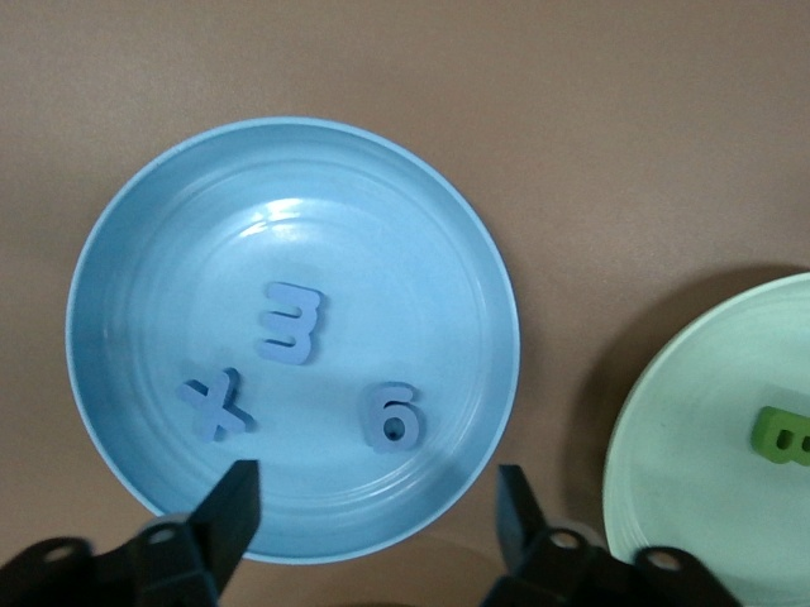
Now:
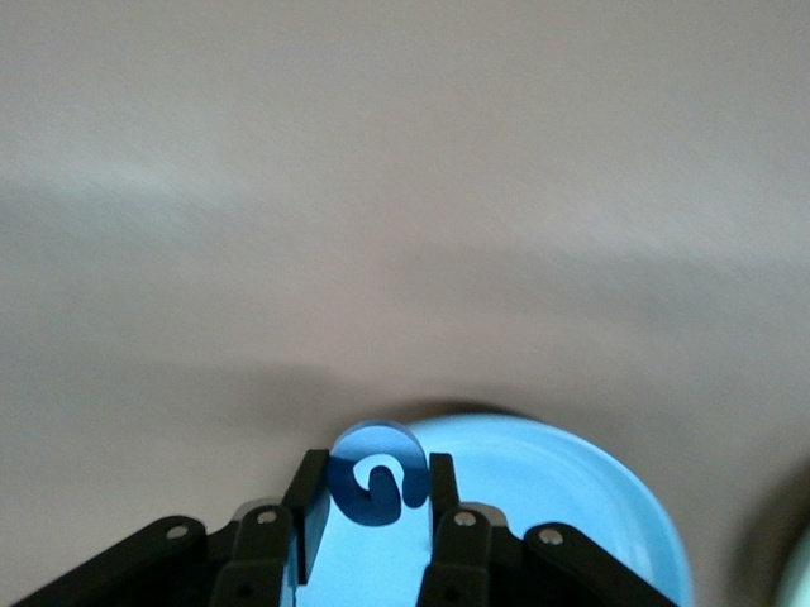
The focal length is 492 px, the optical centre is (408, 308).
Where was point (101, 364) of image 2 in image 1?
[26, 179]
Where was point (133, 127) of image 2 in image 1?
out of view
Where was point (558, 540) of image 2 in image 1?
on the gripper
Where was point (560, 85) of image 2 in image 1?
out of view
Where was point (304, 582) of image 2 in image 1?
on the gripper
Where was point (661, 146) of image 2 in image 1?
[592, 43]
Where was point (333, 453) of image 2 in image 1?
moved
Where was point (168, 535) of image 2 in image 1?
on the gripper
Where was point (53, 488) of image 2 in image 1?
out of view
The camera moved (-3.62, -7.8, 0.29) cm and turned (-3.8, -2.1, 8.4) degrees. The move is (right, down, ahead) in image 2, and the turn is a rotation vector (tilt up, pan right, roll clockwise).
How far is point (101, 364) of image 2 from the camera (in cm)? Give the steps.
In image 1: (26, 179)
Lens distortion: small
With the camera's turn undone = (26, 179) rotated by (3.8, 2.1, -8.4) degrees = (32, 203)
Disparity in y = 203 − 364 = -161 px
Pixels from centre = 203 − 308 = -105 px
Depth = (focal length × move down − pixels from centre × move ahead) ÷ disparity = (492 × (-7.8) − (-105) × 0.29) ÷ (-161) = (-3837.6 − (-30.45)) ÷ (-161) = -3807.15 ÷ (-161) = 23.6 cm
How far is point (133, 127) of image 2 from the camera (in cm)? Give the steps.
In image 1: out of view, so can't triangulate
Estimated depth ≈ 21.3 cm
